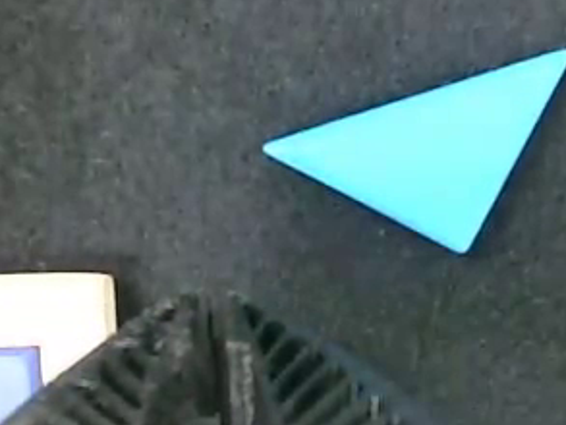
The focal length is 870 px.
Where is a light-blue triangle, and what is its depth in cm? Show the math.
Position in the image: (435, 149)
Edge pixels: (415, 95), (465, 252)
Apparent size = √((465 - 415)² + (252 - 95)²) = 165 px
True size ≈ 2.5 cm
Distance from the camera = focal length × true size / apparent size = 870 × 2.5 / 165 = 13.2 cm
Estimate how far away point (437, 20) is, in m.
0.136
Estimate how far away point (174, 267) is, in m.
0.142
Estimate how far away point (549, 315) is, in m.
0.142
